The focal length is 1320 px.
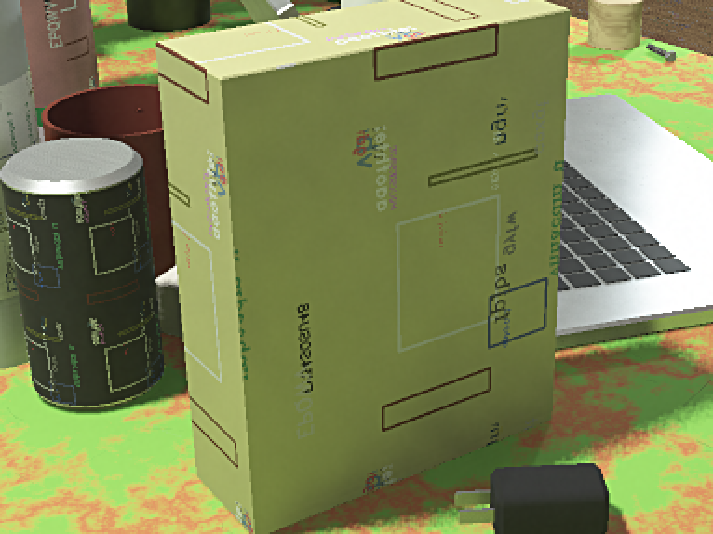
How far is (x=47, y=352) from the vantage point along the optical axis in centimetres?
64.5

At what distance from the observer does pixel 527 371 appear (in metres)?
0.61

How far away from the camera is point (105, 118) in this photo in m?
0.81

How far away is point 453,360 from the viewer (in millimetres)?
586

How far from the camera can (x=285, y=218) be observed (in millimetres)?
509

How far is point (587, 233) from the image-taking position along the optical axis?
802 millimetres

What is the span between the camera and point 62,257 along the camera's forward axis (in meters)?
0.62

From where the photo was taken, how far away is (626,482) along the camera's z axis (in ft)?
1.93
